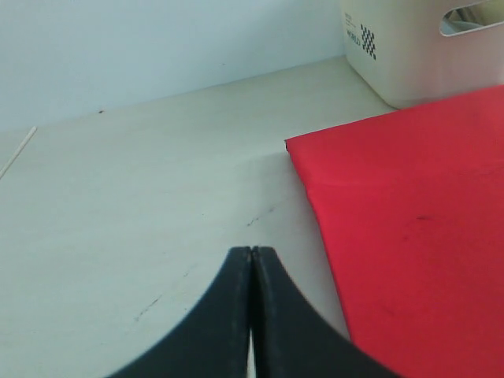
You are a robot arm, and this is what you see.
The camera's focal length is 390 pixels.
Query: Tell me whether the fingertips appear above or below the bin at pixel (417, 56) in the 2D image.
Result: Below.
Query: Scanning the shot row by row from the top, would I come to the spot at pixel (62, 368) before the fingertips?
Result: No.
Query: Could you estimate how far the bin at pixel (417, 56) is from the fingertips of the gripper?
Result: Approximately 38.7 centimetres.
